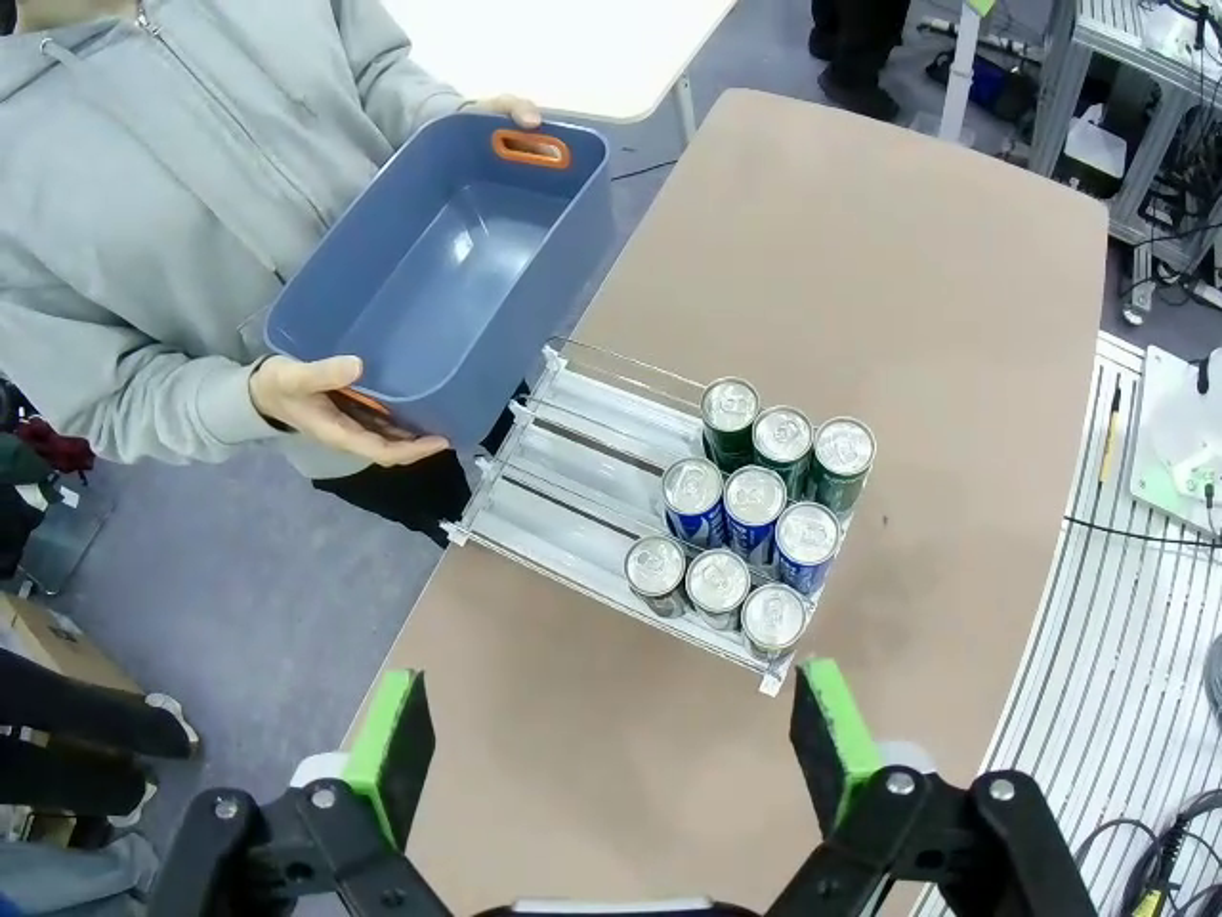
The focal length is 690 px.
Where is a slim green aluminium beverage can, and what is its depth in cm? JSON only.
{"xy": [846, 447], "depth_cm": 54.5}
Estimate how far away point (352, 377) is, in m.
0.440
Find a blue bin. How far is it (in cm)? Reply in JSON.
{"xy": [447, 276], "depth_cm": 59.7}
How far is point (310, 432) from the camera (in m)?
0.465
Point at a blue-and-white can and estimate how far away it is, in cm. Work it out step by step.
Location: (694, 478)
Endpoints: (666, 505), (723, 502)
Apparent size = √((723 − 666)² + (505 − 502)²) = 57 px
True size ≈ 4.7 cm
Distance from the camera = focal length × true size ÷ apparent size = 690 × 4.7 ÷ 57 = 56.9 cm
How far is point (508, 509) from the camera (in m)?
0.731
